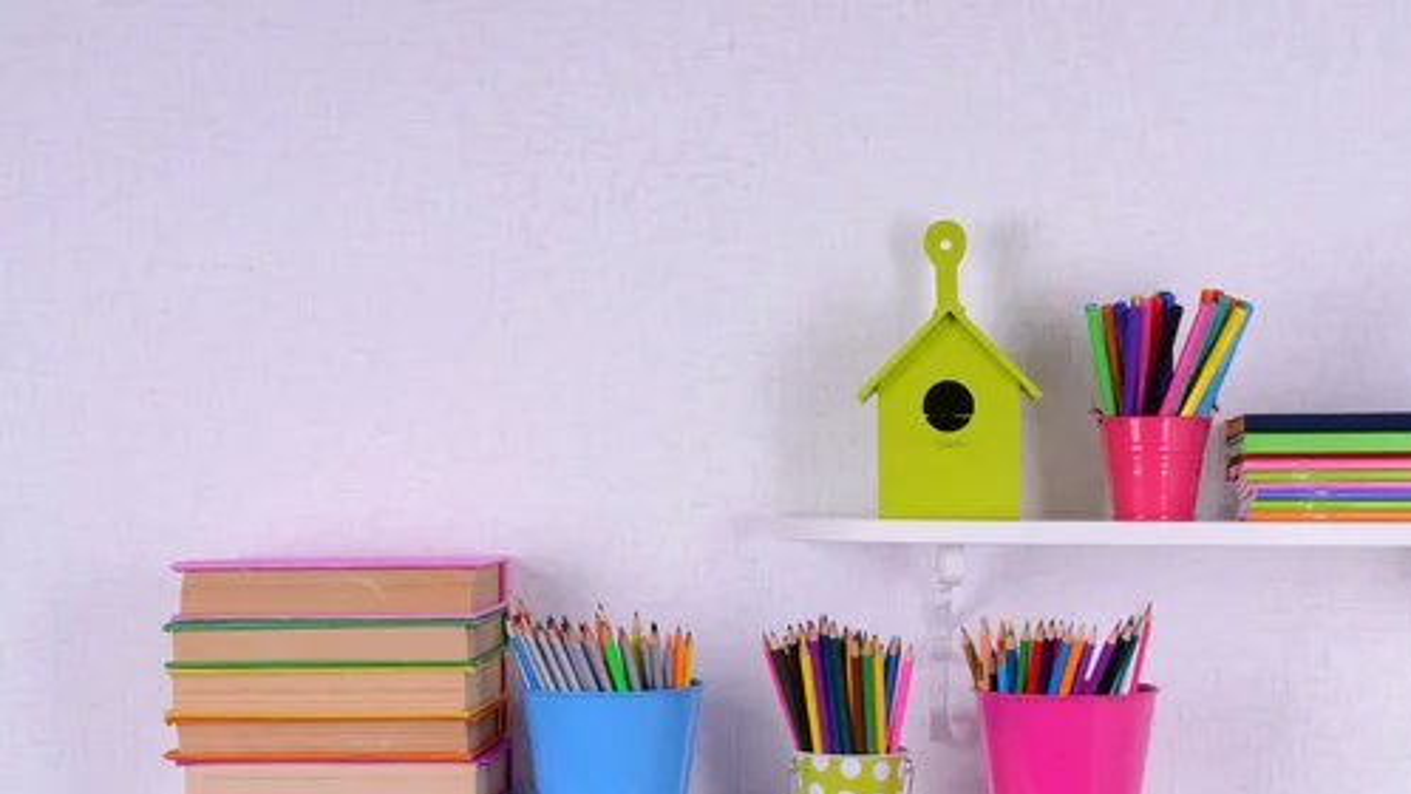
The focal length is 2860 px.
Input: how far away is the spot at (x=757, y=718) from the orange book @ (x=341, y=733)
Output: Best guess: 0.27m.
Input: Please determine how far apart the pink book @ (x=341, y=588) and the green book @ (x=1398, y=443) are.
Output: It's about 0.66m.
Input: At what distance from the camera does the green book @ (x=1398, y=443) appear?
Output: 1.74m.
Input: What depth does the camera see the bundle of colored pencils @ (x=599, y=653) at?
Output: The depth is 1.76m.
